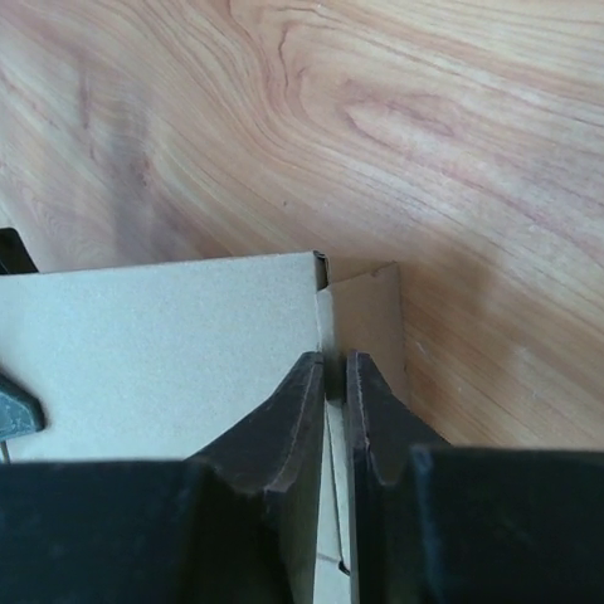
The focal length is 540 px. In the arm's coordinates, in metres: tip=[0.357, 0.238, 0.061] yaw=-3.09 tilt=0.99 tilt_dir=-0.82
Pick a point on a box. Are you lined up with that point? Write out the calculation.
Box: pixel (152, 349)
Going straight down, the gripper lands at: (420, 332)
Gap right in the image ≈ -0.074 m
Gap up in the image ≈ -0.008 m
Image right, in the arm's axes = (cos(yaw), sin(yaw)) = (cos(-3.09), sin(-3.09)) = (-0.999, -0.052)
Image up, in the arm's axes = (-sin(yaw), cos(yaw)) = (0.052, -0.999)
Move = gap right × image right + gap up × image up = -0.074 × (-0.999, -0.052) + (-0.008) × (0.052, -0.999) = (0.074, 0.012) m
New position = tip + move = (0.357, 0.238) + (0.074, 0.012) = (0.431, 0.250) m
Distance to move = √(0.074² + 0.012²) = 0.075 m
Lined up (within 0.02 m)? 0.075 ≥ 0.02, so no
